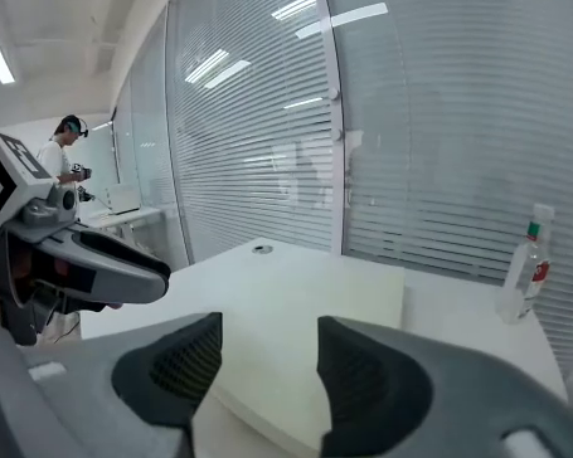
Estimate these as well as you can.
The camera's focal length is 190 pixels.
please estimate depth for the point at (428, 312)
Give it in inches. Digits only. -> 12.1
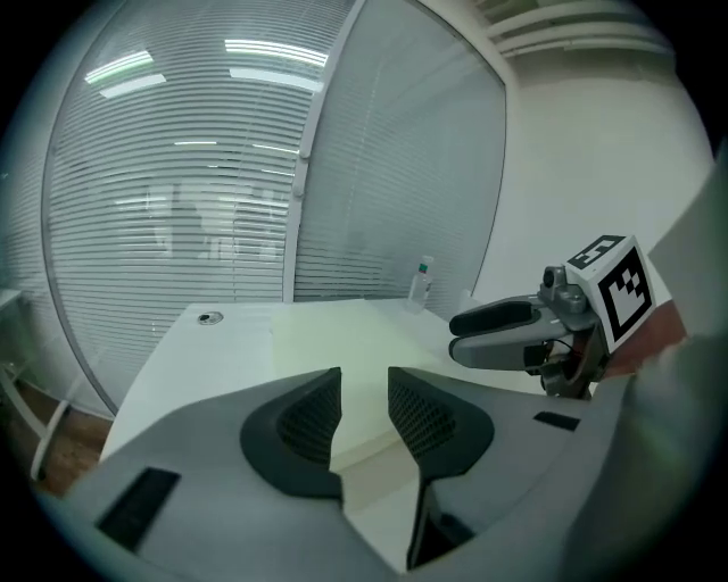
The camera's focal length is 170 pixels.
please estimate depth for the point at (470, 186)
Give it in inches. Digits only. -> 29.2
